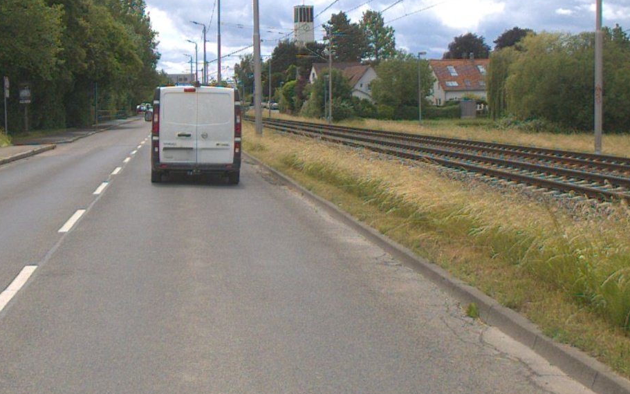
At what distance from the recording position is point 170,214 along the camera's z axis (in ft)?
52.7

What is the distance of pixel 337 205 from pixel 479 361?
9.81m

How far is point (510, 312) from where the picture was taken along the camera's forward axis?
8.26m

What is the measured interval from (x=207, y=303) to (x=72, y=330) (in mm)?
1315

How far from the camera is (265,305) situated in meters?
8.92

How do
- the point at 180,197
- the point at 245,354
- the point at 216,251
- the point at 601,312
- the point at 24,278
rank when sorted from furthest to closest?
the point at 180,197 → the point at 216,251 → the point at 24,278 → the point at 601,312 → the point at 245,354

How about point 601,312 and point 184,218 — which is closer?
point 601,312

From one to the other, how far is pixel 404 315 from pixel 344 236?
5.29m

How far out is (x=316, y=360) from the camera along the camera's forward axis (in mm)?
7019

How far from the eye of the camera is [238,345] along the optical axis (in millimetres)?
7373

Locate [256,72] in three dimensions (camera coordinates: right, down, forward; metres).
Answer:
(-1.92, -3.92, 36.98)

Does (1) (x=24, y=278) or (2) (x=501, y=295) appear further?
(1) (x=24, y=278)

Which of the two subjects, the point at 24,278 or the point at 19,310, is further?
the point at 24,278

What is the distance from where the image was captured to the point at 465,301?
30.4ft

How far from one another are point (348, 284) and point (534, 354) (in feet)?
9.35

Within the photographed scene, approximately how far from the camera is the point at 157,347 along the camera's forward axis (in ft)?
23.6

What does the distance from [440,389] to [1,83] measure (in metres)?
59.2

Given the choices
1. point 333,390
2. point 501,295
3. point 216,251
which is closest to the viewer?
point 333,390

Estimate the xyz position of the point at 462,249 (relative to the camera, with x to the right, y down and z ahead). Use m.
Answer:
(1.40, 0.47, 10.97)

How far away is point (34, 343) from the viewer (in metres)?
7.26

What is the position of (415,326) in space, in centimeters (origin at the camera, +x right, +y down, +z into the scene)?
(72, 88, 820)

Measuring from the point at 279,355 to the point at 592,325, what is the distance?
207cm

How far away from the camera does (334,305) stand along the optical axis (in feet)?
29.3
